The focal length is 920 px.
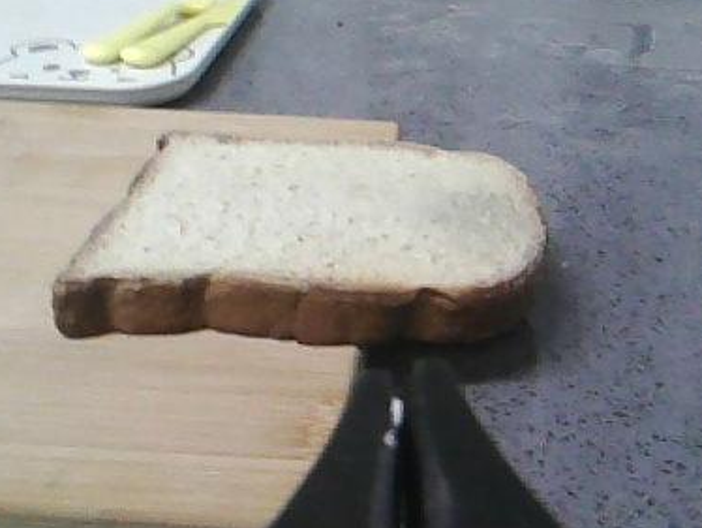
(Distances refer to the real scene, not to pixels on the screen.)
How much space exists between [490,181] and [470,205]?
20 millimetres

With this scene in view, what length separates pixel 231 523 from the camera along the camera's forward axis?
206 mm

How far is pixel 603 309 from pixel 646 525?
95mm

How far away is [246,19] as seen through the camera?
620 millimetres

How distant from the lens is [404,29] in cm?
60.4

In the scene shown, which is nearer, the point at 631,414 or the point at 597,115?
the point at 631,414

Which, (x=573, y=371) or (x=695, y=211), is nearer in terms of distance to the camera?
(x=573, y=371)

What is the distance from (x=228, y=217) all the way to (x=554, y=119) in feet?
0.74

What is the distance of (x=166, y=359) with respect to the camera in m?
0.26

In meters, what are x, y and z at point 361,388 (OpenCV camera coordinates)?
(0.001, 0.014, 0.108)

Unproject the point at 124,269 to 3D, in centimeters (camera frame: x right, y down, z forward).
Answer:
(-6.3, 0.1, 26.1)

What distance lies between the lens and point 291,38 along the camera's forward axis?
581 millimetres

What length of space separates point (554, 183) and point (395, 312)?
0.16 metres

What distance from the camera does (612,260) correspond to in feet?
1.10

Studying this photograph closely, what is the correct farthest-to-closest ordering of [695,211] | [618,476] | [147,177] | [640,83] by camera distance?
[640,83] > [695,211] > [147,177] > [618,476]

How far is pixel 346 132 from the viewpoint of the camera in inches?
15.55

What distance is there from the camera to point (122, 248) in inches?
10.69

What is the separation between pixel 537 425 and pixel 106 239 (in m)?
0.14

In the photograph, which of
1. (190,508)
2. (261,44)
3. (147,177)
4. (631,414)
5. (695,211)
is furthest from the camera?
(261,44)

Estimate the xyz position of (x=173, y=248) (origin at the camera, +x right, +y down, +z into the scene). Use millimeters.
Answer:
(-52, -5, 273)

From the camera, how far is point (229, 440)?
0.23 meters

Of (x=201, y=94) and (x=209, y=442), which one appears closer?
(x=209, y=442)

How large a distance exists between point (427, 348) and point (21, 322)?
0.12 m
